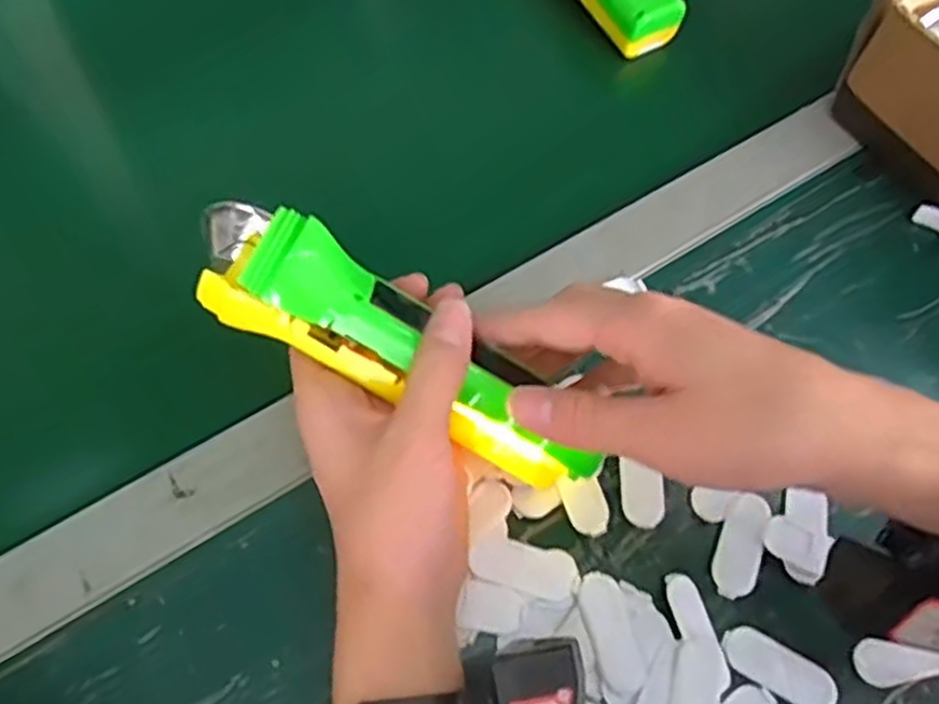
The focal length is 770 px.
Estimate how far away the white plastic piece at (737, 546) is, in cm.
35.2
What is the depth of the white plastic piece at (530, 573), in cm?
34.2
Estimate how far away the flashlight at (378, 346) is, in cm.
31.0
